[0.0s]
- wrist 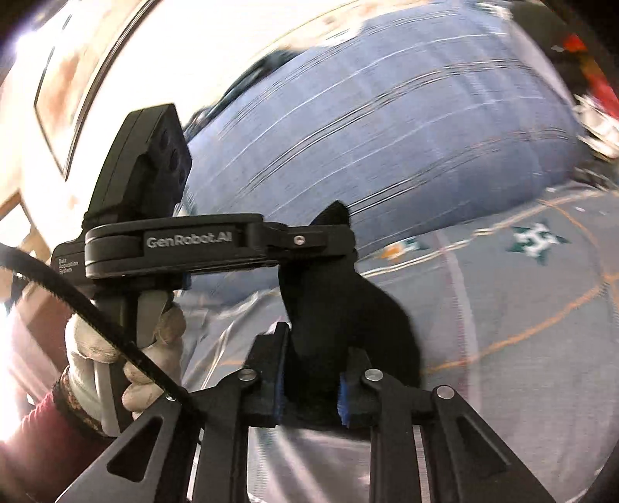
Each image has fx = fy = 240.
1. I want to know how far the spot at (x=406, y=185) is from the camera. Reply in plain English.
The depth at the spot at (x=406, y=185) is 0.383 meters.
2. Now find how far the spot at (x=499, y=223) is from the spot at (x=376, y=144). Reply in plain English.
Going straight from the spot at (x=376, y=144) to the spot at (x=499, y=223) covers 0.259 meters.
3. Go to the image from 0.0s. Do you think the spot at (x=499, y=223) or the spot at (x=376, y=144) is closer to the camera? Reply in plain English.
The nearer to the camera, of the spot at (x=499, y=223) and the spot at (x=376, y=144), is the spot at (x=499, y=223).
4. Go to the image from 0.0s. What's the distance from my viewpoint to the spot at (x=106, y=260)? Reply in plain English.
Along the camera's viewing axis, the spot at (x=106, y=260) is 0.071 meters out.
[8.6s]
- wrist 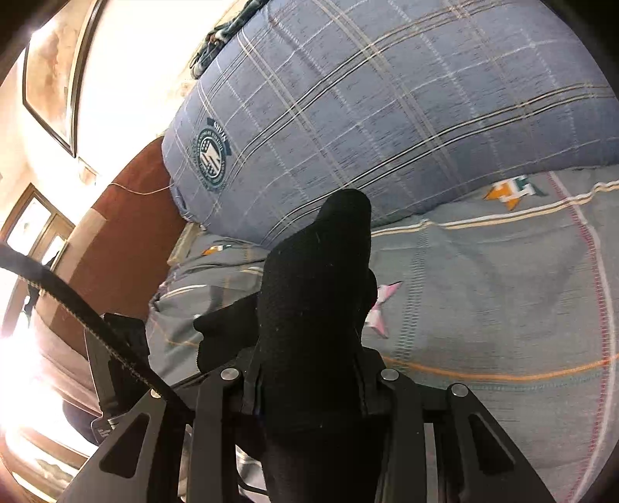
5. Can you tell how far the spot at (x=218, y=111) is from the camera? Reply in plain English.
The spot at (x=218, y=111) is at a depth of 0.384 meters.
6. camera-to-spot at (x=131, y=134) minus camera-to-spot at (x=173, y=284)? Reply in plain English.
The range offset of the spot at (x=131, y=134) beyond the spot at (x=173, y=284) is 0.192 meters.
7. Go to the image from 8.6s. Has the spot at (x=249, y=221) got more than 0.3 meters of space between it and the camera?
Yes.
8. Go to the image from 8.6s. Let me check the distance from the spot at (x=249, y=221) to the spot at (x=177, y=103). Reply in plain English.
Between the spot at (x=249, y=221) and the spot at (x=177, y=103), the distance is 0.597 meters.
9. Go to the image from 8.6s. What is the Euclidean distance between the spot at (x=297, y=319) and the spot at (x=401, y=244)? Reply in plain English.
The direct distance between the spot at (x=297, y=319) and the spot at (x=401, y=244) works out to 0.289 meters.
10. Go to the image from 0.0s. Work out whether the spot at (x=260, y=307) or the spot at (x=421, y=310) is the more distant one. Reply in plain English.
Comparing the spot at (x=260, y=307) with the spot at (x=421, y=310), the object at greater depth is the spot at (x=260, y=307).
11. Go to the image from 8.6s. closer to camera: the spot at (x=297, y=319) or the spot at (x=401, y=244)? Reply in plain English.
In the comparison between the spot at (x=297, y=319) and the spot at (x=401, y=244), the closer to the camera is the spot at (x=297, y=319).
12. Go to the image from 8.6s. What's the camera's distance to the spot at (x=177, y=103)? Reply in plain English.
Relative to the camera, the spot at (x=177, y=103) sits at a depth of 0.620 meters.
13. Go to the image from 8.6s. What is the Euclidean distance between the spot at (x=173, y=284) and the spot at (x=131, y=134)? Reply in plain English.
Between the spot at (x=173, y=284) and the spot at (x=131, y=134), the distance is 0.839 meters.
